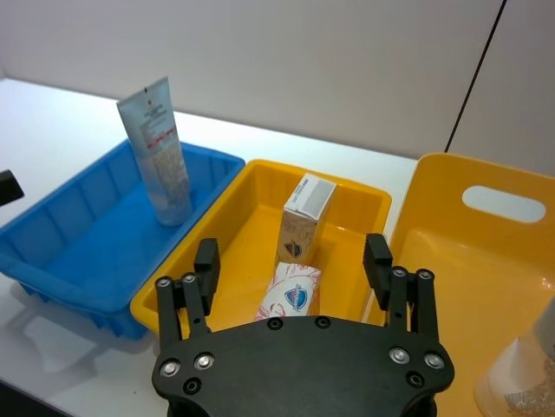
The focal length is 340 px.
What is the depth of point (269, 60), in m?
0.538
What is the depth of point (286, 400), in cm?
9.3
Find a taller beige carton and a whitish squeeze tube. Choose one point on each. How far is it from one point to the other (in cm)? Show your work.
Taller beige carton: pixel (298, 217), depth: about 32.1 cm
Whitish squeeze tube: pixel (159, 153), depth: about 35.0 cm
Difference across the image: about 15.5 cm
Depth difference = 35.0 - 32.1 = 2.9 cm
Total distance = sqrt(difference across the image^2 + depth difference^2) = sqrt(15.5^2 + 2.9^2) = 15.8 cm
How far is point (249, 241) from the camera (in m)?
0.429
